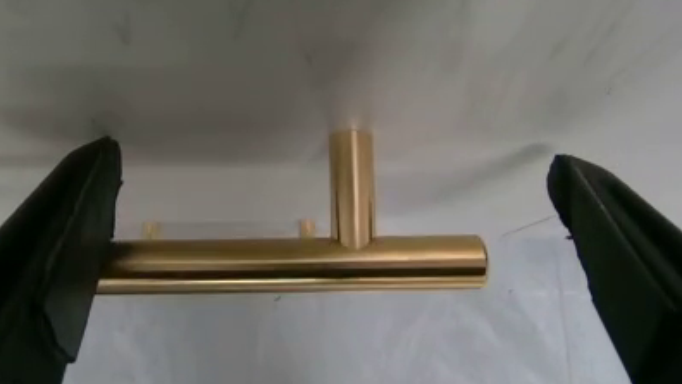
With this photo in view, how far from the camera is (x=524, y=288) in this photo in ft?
1.830

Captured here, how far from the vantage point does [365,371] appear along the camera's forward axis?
0.528m

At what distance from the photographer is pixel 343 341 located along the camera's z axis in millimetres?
531

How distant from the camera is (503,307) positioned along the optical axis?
0.552 m

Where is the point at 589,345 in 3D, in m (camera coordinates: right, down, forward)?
(0.234, 0.145, 0.554)

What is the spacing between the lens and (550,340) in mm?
551

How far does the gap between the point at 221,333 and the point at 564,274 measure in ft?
1.097

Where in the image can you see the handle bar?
(267, 264)

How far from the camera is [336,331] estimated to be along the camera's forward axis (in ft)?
1.747

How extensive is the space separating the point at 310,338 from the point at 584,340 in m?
0.260

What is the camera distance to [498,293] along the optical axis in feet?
1.815

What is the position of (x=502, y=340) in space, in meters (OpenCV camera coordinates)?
(0.150, 0.140, 0.546)

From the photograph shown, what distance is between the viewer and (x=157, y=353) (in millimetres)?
514
